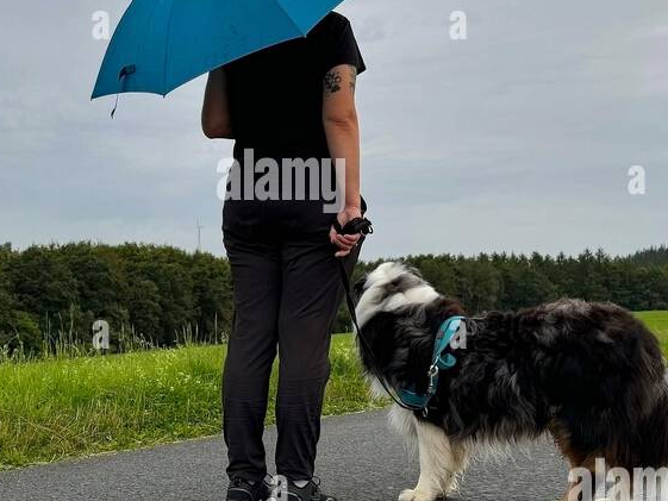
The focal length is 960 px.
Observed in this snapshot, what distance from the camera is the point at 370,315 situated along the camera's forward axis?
5302mm

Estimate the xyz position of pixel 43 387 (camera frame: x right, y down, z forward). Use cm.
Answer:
(-249, 117, 814)

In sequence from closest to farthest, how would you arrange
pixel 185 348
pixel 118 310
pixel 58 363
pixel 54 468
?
pixel 54 468 < pixel 58 363 < pixel 185 348 < pixel 118 310

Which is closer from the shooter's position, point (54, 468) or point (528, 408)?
point (528, 408)

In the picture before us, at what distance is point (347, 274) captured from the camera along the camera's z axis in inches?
188

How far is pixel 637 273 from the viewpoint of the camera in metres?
57.7

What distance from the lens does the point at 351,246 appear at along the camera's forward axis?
15.2 feet

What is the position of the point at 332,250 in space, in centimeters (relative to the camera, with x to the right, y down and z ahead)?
(-1, 0, 467)

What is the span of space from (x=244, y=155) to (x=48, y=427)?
3.29 m

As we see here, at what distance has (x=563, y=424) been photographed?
4884 mm

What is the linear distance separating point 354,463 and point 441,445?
1.43m

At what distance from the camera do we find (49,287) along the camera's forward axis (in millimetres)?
73195

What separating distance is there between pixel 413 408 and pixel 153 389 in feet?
13.4

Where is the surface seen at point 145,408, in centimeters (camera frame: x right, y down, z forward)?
(-162, 136, 822)

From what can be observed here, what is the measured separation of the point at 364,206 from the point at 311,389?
0.94 meters

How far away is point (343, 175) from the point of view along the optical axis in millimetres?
4556

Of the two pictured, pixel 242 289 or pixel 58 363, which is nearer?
pixel 242 289

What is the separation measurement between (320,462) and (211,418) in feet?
7.14

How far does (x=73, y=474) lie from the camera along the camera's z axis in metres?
5.86

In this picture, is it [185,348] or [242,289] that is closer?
[242,289]

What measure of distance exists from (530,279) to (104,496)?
4926cm

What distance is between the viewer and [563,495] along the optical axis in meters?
5.42

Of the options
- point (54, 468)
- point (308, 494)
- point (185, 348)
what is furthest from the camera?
point (185, 348)
